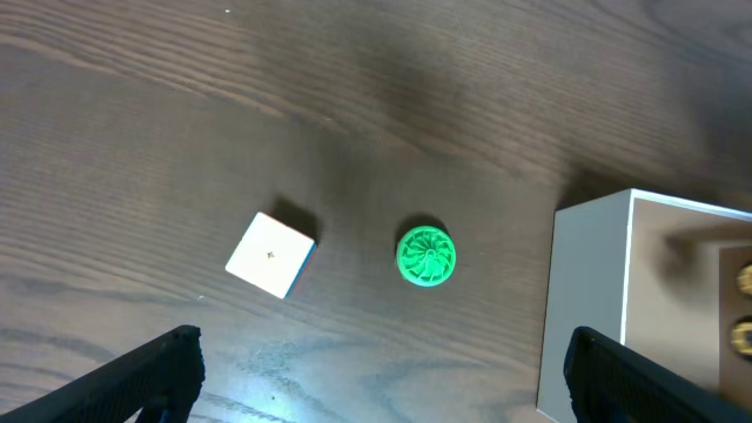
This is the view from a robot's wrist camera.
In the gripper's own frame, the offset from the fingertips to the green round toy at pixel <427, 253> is 42 millimetres right, 104 millimetres down and 208 millimetres forward.
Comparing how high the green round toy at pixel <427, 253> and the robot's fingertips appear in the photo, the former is higher.
